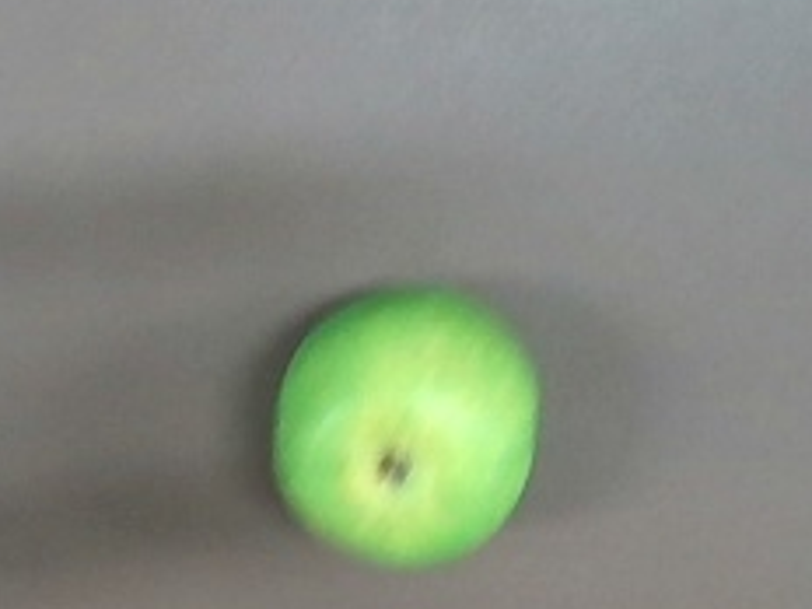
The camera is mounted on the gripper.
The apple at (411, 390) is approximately 8 centimeters in width.
